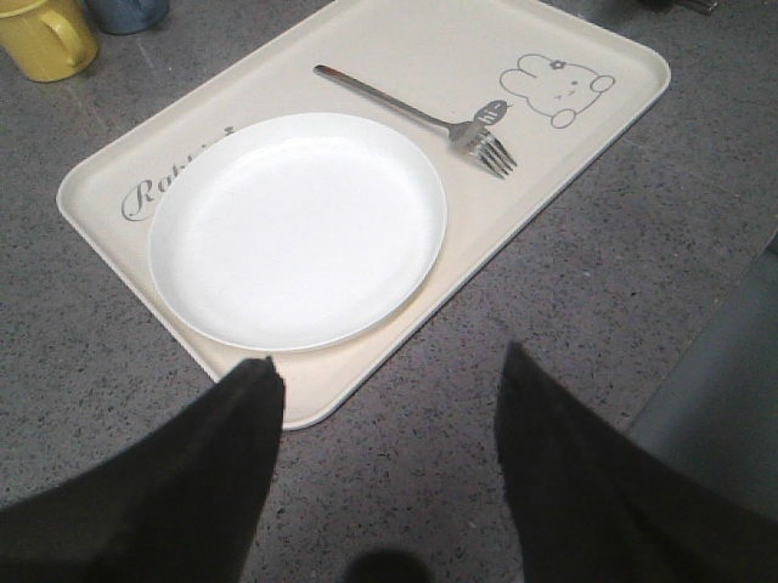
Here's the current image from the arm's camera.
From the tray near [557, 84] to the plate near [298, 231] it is 8.7 in.
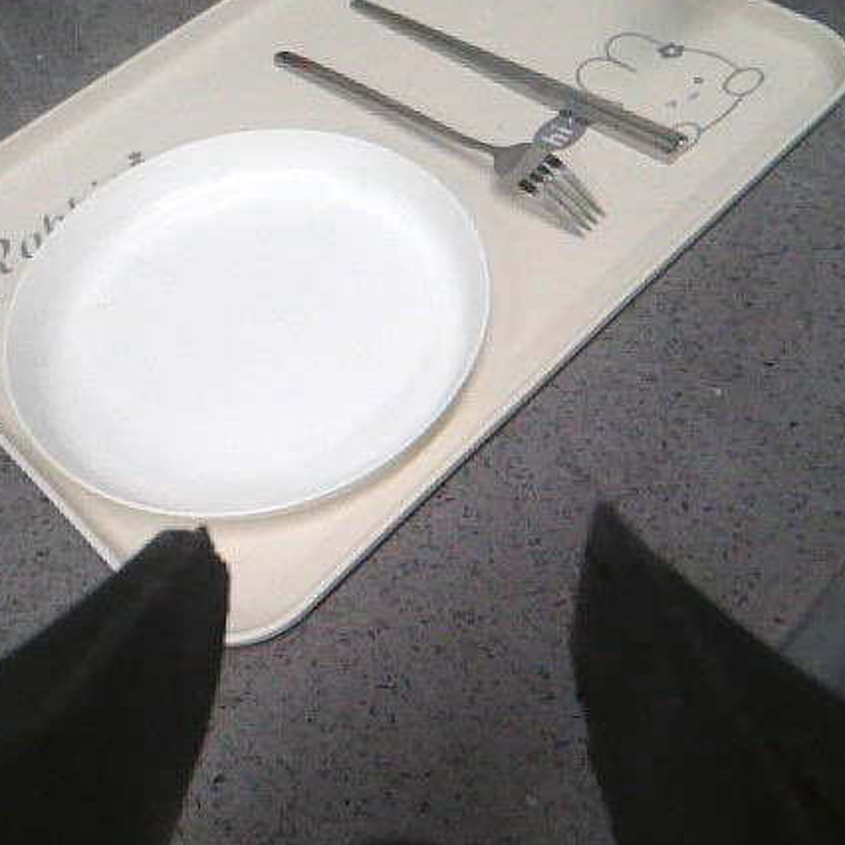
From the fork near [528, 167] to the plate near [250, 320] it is 5.1 in.
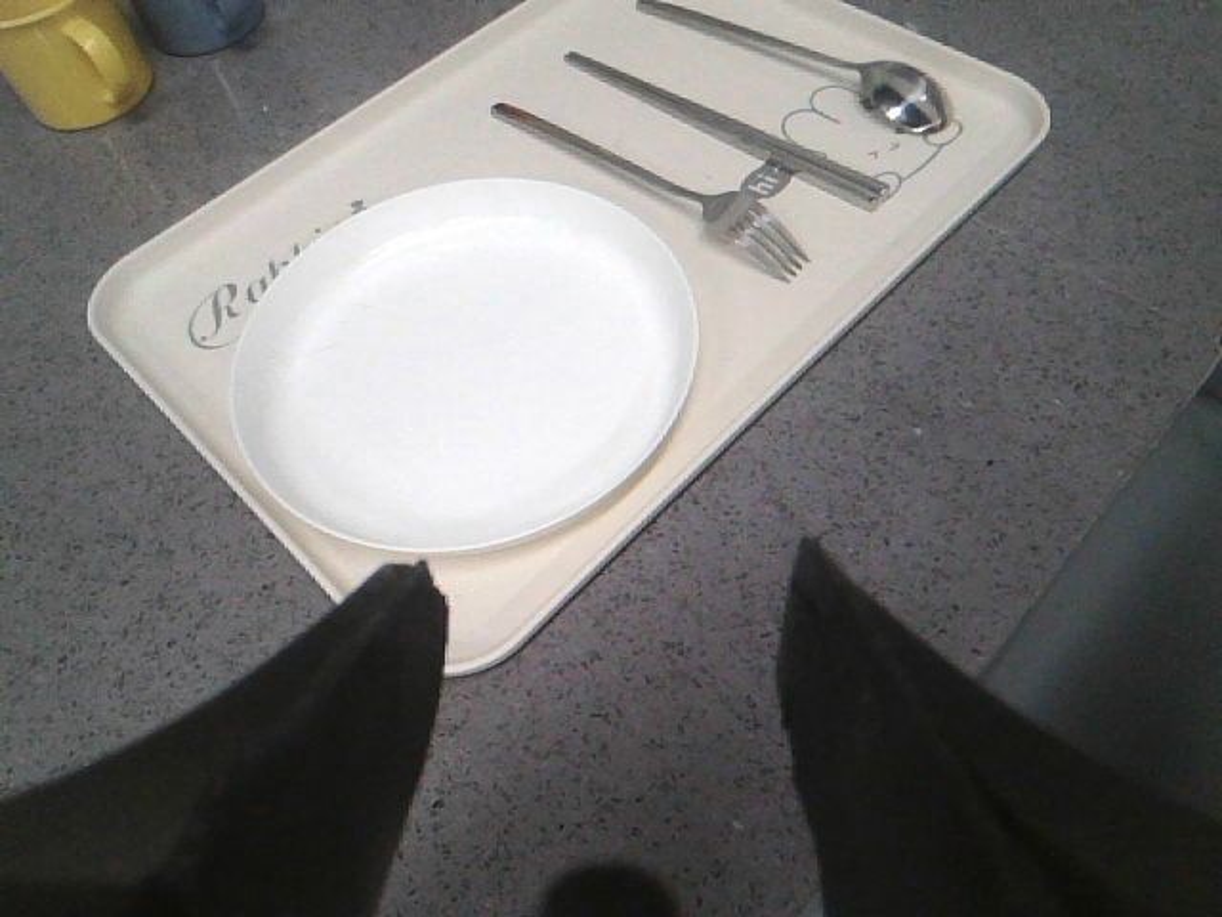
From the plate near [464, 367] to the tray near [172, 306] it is 5.7 in.
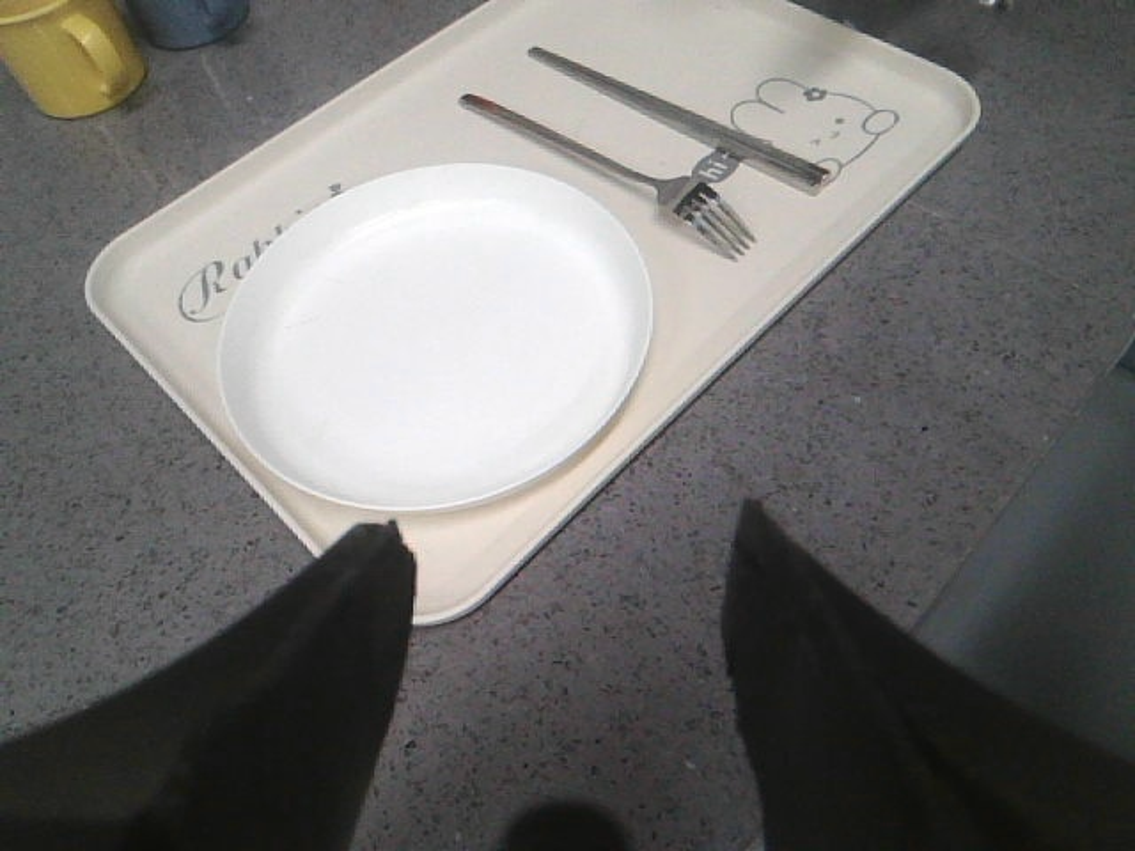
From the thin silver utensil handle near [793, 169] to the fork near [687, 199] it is 2.4 in.
